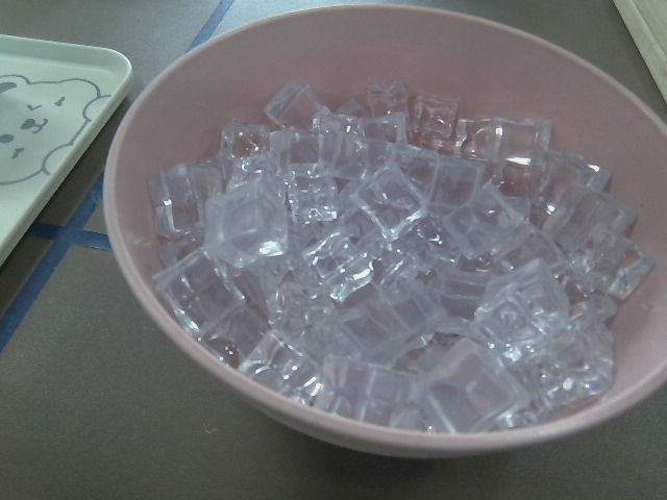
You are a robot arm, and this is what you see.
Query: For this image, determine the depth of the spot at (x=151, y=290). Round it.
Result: Looks like 13 cm.
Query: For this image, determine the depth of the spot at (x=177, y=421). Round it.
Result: Looks like 20 cm.
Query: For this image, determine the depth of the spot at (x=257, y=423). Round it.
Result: Looks like 20 cm.
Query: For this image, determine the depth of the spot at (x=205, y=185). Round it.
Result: Looks like 18 cm.
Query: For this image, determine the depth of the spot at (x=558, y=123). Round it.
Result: Looks like 22 cm.
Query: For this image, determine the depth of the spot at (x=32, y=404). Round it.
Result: Looks like 20 cm.
